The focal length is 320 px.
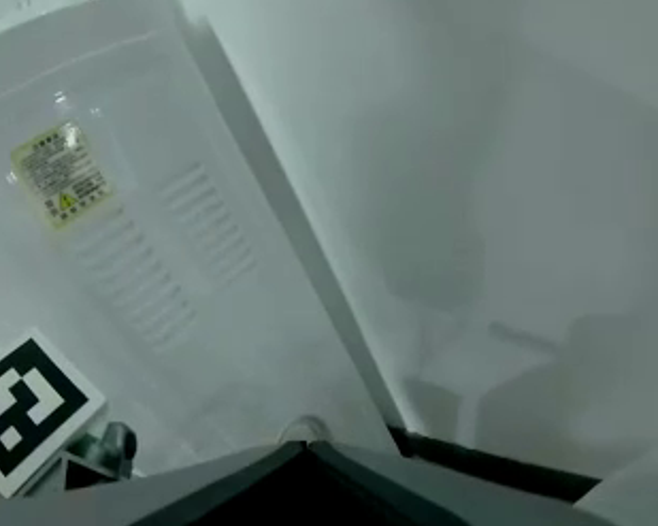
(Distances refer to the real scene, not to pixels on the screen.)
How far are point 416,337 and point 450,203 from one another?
0.183 m

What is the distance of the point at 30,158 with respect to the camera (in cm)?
17.6

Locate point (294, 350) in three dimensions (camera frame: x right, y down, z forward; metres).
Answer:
(-0.039, 0.099, 0.354)

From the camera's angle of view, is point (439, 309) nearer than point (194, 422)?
No

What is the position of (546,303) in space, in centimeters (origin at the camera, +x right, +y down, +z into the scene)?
(19.0, 3.2, 25.0)

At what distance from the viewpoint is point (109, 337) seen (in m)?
0.223

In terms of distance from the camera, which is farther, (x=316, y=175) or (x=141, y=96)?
(x=316, y=175)

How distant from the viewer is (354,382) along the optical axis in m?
0.424

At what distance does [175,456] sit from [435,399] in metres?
0.347

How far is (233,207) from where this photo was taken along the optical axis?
0.972 ft

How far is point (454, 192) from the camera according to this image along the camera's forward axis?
245 mm

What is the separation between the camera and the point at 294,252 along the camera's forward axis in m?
0.351

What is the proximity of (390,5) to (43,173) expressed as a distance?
0.878ft

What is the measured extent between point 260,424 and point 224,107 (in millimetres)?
331

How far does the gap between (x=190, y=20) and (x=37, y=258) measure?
0.859 ft

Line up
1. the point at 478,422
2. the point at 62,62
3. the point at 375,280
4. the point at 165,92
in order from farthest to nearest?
the point at 478,422, the point at 375,280, the point at 165,92, the point at 62,62

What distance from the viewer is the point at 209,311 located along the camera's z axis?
284 mm

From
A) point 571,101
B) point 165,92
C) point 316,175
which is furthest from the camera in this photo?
point 316,175

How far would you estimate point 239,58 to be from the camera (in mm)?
274

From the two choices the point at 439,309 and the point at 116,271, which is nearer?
the point at 116,271

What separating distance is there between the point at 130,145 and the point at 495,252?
31.0 cm

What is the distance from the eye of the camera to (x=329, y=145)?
0.285 metres

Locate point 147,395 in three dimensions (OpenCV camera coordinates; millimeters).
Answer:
(-159, 114, 244)
